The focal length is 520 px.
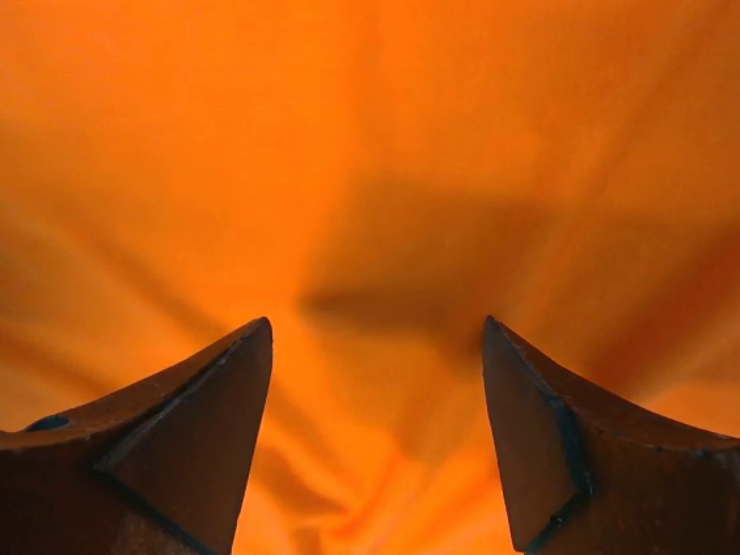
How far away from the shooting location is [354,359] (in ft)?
0.567

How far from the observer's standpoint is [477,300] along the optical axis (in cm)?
15.5

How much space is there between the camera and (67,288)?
18.5 centimetres

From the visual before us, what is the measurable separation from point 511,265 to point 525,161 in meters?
0.030

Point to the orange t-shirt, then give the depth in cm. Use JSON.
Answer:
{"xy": [396, 115], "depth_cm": 13.4}

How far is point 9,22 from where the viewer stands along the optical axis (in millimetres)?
146

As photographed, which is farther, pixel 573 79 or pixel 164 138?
pixel 164 138

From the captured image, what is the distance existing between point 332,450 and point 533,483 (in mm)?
114

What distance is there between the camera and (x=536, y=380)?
9.6 cm

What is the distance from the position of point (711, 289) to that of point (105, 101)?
7.08 inches

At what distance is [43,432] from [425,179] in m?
0.102

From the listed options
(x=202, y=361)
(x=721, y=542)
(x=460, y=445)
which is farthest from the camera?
(x=460, y=445)

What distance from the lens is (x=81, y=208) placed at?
16.8cm

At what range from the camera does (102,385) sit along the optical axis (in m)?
0.204

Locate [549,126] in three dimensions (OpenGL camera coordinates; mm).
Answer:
(46, 39, -129)

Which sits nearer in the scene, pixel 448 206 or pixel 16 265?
pixel 448 206

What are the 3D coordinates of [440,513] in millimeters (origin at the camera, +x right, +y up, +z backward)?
(28, -92, -200)

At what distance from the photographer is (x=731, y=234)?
0.429 ft
